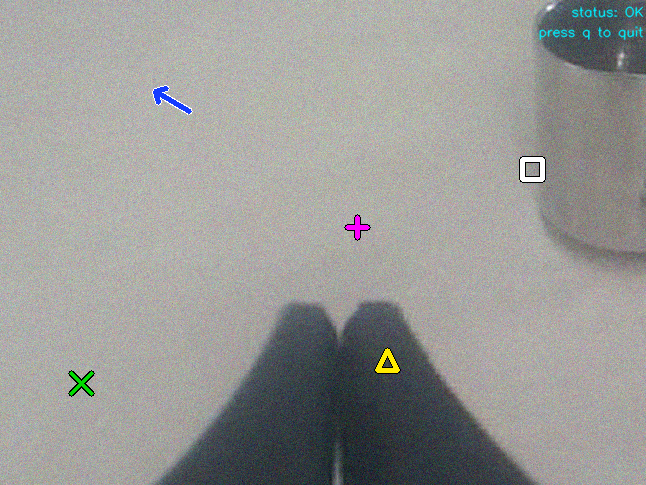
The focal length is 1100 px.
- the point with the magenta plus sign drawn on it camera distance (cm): 41.7
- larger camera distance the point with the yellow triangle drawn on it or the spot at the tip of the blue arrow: spot at the tip of the blue arrow
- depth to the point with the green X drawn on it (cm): 37.4
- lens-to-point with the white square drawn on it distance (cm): 43.1
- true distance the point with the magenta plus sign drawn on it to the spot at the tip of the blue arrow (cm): 15.2
